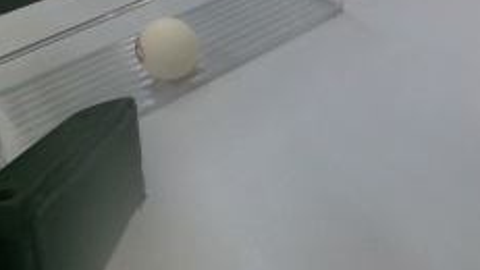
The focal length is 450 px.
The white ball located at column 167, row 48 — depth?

About 10.5in

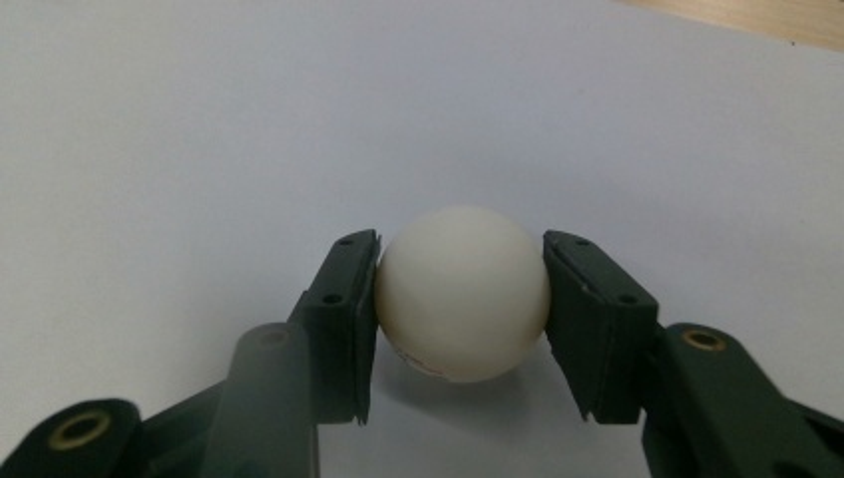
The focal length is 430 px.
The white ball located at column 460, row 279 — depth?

About 2.9in

